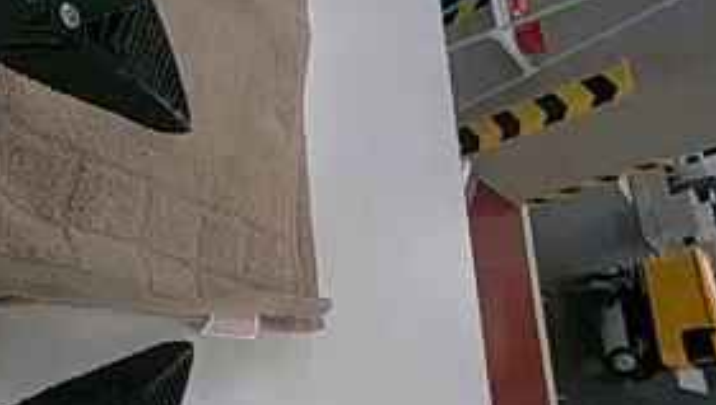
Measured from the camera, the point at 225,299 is 24.4 centimetres away.
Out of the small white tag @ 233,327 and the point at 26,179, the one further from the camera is the small white tag @ 233,327.
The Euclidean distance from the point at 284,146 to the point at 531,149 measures 221.7 centimetres.
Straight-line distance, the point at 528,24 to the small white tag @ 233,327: 203.9 centimetres.
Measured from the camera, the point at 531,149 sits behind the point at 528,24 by 34.5 centimetres.
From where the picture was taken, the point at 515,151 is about 239.5 centimetres away.
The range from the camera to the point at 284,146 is 32.3 centimetres.
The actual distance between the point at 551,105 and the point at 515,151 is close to 30.8 centimetres.
